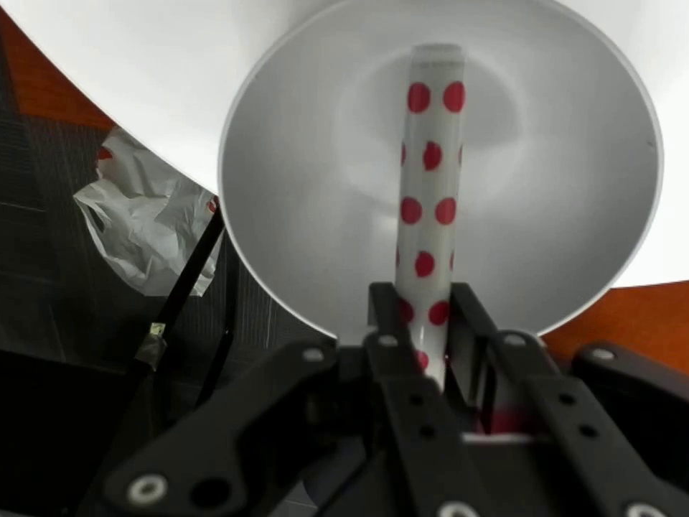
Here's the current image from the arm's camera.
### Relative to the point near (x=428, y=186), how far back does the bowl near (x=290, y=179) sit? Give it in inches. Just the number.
3.9

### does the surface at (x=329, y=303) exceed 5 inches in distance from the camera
Yes.

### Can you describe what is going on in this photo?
A black gripper is holding a white stick-like object with red dots over a pale, empty-looking bowl. Behind the bowl is a larger white curved surface, with orange-brown wood showing at the edges. A crumpled white plastic bag lies on a dark floor to the left.

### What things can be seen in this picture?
Black gripper, red-dotted white stick, bowl, white curved surface, crumpled plastic bag, wood surface, dark floor

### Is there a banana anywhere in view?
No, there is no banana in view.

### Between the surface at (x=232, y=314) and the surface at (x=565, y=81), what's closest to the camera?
surface at (x=565, y=81)

